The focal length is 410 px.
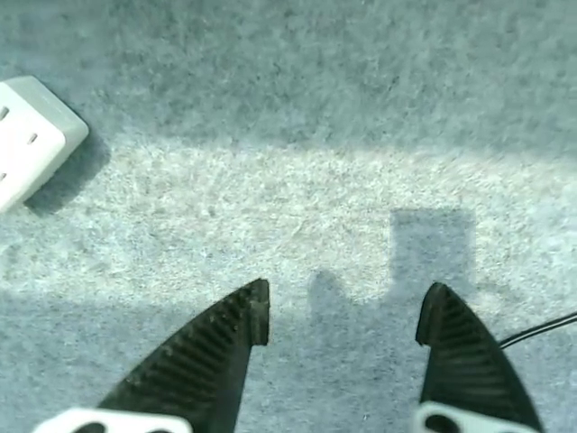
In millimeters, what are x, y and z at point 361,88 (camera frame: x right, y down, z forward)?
(25, -51, 161)

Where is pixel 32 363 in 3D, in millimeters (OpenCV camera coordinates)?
(-142, 78, 216)

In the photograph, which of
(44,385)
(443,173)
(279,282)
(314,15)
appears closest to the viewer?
(314,15)

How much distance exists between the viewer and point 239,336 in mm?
104

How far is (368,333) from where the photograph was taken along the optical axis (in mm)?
209

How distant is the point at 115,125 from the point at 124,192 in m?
0.029

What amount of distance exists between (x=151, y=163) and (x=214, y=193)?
0.094 feet

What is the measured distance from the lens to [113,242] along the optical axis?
7.35 inches

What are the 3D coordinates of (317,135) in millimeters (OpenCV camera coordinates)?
(8, -34, 168)

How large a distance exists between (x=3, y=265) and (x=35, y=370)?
6.5cm

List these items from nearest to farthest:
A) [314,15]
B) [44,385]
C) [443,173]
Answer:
1. [314,15]
2. [443,173]
3. [44,385]

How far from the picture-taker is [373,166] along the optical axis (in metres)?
0.173

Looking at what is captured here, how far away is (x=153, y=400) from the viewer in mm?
79

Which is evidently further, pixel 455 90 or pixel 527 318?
pixel 527 318

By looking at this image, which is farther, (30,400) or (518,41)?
(30,400)

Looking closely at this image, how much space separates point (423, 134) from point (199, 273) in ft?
0.390

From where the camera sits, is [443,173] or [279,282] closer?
[443,173]

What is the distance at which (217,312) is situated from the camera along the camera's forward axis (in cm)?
10.8

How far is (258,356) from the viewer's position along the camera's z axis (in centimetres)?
21.6

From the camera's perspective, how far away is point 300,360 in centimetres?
21.7

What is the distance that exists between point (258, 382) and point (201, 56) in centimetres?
16.6

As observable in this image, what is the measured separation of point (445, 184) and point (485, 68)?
0.048 metres

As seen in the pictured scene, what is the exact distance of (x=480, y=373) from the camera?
0.086 m
